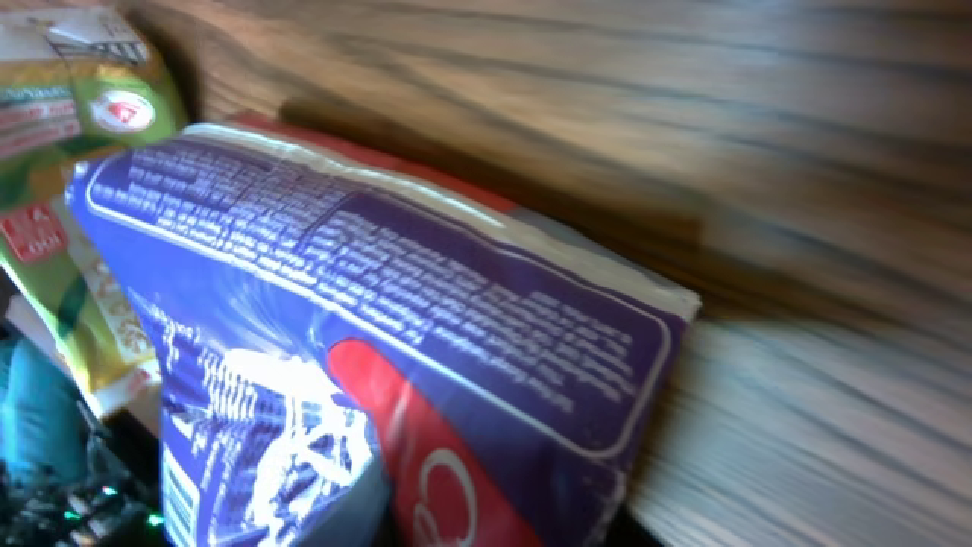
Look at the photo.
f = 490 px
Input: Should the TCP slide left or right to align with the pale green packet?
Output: Left.
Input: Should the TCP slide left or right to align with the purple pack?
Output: Left.
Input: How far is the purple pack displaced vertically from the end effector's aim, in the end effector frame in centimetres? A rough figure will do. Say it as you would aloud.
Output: Three centimetres up.
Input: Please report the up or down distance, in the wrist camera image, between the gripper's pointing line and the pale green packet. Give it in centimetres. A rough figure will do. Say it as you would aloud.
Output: Six centimetres up.
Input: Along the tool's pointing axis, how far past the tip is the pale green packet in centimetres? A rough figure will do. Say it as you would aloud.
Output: Six centimetres.
